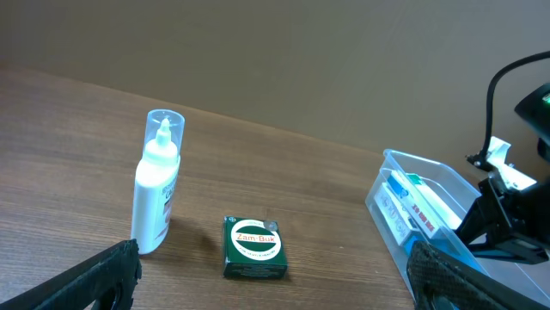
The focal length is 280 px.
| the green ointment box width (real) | 63 millimetres |
